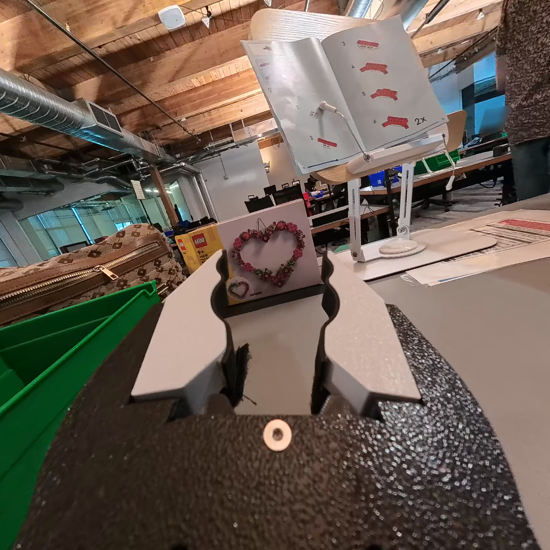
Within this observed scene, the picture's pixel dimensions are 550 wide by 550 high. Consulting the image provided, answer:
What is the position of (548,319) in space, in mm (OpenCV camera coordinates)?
(224, 37, 189)

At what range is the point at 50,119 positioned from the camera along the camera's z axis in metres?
2.882

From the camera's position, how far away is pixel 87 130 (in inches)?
131.73

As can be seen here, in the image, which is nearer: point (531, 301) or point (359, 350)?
point (359, 350)

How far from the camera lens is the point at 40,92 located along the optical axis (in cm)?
259.9

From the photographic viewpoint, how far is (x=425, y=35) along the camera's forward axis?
4791 mm

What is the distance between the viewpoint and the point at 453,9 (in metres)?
4.217

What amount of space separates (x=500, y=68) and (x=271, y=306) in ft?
5.045

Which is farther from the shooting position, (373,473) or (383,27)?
(383,27)

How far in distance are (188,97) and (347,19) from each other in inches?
226.91

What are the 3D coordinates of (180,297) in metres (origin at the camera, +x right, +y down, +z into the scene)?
(-0.039, 0.009, 0.094)

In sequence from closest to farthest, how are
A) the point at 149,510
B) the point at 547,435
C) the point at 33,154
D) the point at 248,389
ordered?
1. the point at 149,510
2. the point at 547,435
3. the point at 248,389
4. the point at 33,154

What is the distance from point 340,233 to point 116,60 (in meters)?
4.412

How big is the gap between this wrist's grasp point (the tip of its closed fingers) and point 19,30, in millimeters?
4417

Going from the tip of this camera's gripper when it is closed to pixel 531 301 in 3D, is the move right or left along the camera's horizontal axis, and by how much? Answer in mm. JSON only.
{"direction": "right", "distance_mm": 238}

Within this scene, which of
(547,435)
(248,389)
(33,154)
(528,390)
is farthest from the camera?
(33,154)

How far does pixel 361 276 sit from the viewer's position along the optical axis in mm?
360

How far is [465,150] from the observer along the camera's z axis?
439.6cm

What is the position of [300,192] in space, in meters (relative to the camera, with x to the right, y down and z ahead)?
(0.362, -1.191, 3.337)

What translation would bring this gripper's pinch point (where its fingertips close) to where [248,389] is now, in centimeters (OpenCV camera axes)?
(-2.5, 12.1, 6.0)

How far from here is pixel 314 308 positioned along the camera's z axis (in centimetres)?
31.5

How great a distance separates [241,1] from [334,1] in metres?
1.427

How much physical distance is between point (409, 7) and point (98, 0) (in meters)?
3.561

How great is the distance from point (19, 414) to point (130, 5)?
397.6 centimetres

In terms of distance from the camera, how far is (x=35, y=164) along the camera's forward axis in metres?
4.798

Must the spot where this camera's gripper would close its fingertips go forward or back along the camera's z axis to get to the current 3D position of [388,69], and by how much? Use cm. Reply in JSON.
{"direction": "forward", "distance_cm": 17.4}

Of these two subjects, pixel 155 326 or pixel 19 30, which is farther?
pixel 19 30
